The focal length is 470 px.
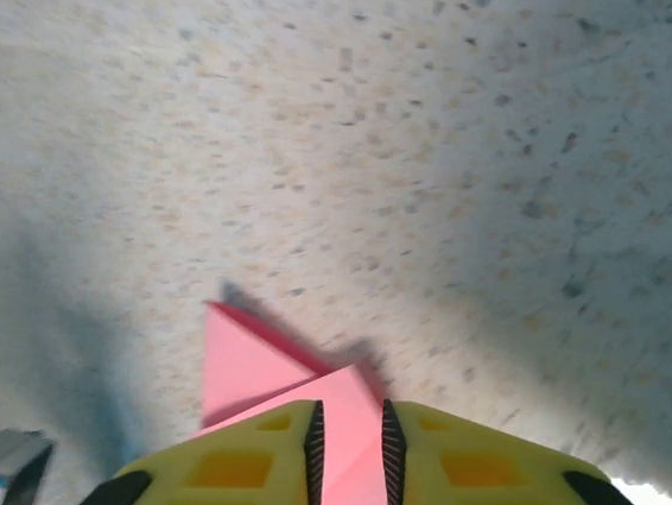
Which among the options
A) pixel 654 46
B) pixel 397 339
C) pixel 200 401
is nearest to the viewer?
pixel 654 46

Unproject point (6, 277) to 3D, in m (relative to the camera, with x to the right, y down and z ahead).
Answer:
(-0.250, 0.019, 0.356)

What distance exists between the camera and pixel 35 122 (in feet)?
0.87

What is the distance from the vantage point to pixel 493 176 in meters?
0.10

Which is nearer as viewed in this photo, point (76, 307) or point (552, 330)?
point (552, 330)

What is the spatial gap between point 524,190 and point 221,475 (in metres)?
0.08

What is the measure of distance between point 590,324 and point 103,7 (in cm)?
21.1

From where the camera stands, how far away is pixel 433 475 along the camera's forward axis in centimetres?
6.2

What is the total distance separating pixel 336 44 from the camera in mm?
117

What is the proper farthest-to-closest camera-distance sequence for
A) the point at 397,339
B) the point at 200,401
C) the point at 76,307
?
the point at 76,307 → the point at 200,401 → the point at 397,339

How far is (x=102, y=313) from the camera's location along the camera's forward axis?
0.24 meters

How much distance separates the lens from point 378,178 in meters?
0.12

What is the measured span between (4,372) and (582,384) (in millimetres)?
474

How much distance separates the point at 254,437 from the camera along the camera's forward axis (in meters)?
0.07

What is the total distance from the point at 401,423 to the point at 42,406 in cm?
36.8

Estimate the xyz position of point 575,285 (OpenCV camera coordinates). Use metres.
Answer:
(0.047, 0.006, 0.089)

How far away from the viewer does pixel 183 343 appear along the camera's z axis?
19.3cm

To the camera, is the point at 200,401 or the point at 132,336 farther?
the point at 132,336

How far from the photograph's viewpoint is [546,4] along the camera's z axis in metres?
0.08

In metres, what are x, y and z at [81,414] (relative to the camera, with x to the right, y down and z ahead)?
(-0.160, 0.101, 0.294)

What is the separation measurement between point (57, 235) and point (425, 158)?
24.4cm

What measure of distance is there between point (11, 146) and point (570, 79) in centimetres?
33.0

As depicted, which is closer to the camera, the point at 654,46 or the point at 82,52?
the point at 654,46
